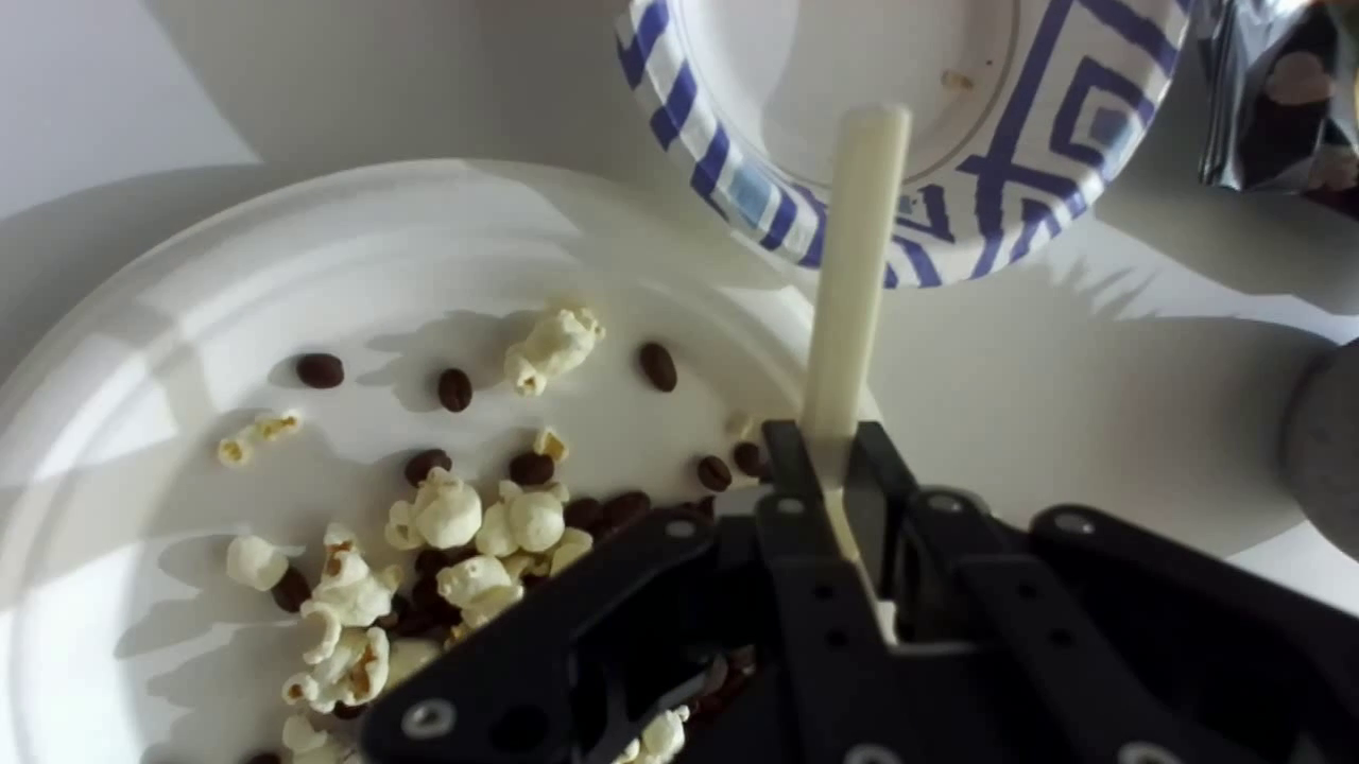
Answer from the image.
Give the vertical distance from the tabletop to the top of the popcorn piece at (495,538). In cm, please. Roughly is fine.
2
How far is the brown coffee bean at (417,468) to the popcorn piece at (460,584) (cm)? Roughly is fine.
3
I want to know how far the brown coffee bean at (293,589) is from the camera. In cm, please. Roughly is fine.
17
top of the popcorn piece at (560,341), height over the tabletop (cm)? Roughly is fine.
2
